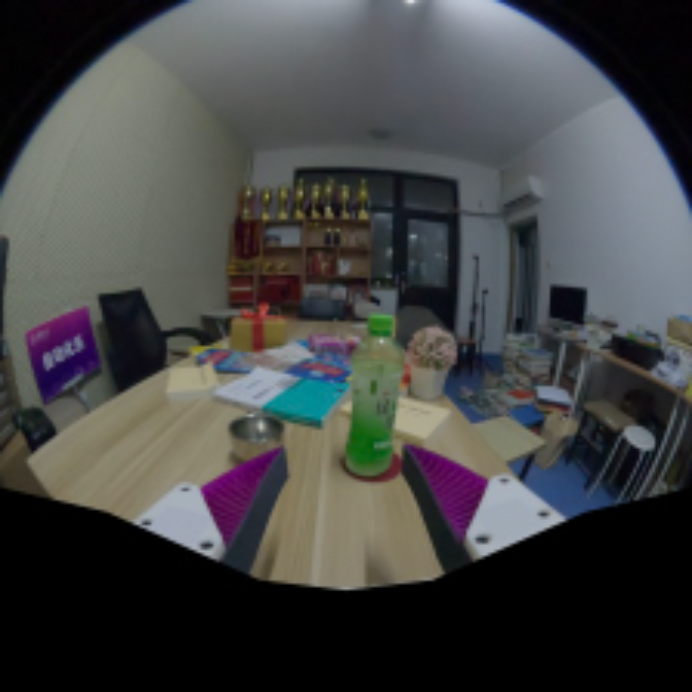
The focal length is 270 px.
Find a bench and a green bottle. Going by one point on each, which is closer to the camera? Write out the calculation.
Bench: at (140, 443), depth ≈ 34.0 cm
Green bottle: at (375, 403), depth ≈ 29.8 cm
Comparison: 29.8 < 34.0
Answer: green bottle
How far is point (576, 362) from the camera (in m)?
1.657
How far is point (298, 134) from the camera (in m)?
2.574
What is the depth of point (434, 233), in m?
3.192
